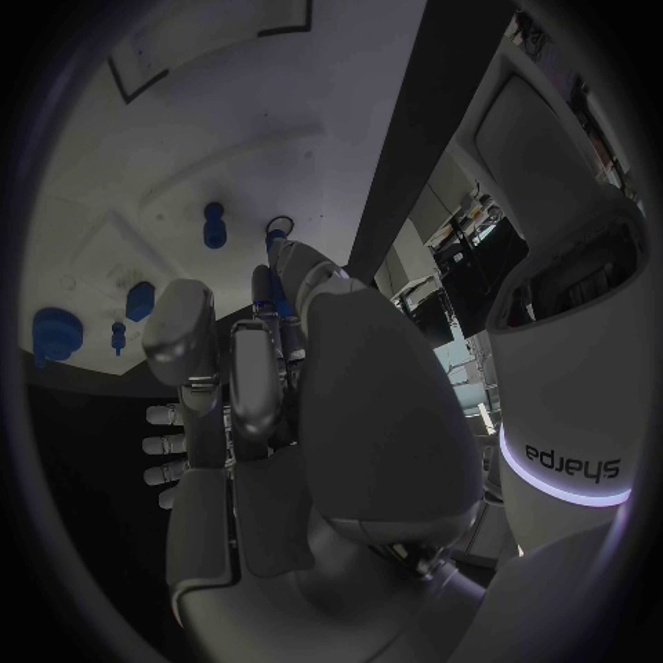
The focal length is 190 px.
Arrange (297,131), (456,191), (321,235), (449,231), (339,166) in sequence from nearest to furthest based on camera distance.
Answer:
(297,131), (339,166), (321,235), (456,191), (449,231)

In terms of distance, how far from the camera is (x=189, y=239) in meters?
0.10

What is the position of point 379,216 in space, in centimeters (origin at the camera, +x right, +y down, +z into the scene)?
(5.8, -10.3, 18.9)

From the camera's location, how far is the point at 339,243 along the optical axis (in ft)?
0.66

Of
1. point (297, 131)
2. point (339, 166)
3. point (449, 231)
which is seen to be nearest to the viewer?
point (297, 131)

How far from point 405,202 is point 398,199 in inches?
0.63

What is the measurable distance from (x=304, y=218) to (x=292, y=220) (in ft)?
0.04

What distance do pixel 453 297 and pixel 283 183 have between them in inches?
51.89

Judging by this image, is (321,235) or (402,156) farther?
(321,235)

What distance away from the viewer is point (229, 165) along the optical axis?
0.08 metres

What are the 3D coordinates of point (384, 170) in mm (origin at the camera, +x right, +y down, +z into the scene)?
(50, -111, 133)

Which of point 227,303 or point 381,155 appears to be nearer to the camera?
point 381,155

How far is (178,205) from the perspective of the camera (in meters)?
0.08

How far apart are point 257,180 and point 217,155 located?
0.03m

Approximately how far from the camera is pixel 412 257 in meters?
1.40

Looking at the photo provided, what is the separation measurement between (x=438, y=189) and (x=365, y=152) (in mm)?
1025

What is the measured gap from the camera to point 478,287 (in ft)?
2.94

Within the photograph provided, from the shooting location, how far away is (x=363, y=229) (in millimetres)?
201

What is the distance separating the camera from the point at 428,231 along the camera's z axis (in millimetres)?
915

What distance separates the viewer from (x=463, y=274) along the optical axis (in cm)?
97.4

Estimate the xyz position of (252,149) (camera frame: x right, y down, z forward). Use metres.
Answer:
(-0.040, -0.077, 0.076)

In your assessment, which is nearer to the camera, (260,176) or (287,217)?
(260,176)
